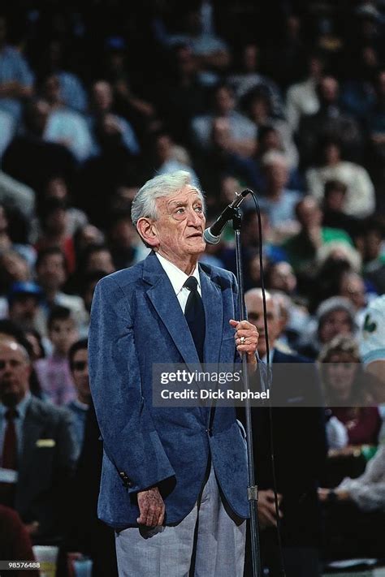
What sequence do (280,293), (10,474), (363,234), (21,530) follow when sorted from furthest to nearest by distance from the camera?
(363,234) → (280,293) → (10,474) → (21,530)

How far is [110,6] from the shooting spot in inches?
637

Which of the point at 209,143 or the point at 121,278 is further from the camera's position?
the point at 209,143

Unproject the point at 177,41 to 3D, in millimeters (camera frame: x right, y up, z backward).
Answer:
(-120, 1978, -16750)

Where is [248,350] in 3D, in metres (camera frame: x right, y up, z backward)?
(0.13, -0.15, -4.86)

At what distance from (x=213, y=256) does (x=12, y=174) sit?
1613 millimetres

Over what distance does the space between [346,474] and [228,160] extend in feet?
23.0

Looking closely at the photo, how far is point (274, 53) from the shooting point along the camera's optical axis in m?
17.7

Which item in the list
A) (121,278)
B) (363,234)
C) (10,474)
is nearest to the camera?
(121,278)

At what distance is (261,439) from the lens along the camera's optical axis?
6750 millimetres

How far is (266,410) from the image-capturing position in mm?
6773

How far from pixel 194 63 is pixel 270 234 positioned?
10.5ft

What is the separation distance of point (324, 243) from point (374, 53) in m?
4.49

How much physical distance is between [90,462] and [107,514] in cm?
232

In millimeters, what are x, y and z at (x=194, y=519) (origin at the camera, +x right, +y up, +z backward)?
(5, -544, -4918)

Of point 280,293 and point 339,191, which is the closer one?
point 280,293

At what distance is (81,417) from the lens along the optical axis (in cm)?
852

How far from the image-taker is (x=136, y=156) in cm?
1424

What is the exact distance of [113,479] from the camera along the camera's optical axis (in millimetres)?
4922

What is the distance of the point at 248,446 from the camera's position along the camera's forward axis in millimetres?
4844

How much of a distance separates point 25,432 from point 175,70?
860cm

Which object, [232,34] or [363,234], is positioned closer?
[363,234]

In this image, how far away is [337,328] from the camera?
1048 centimetres
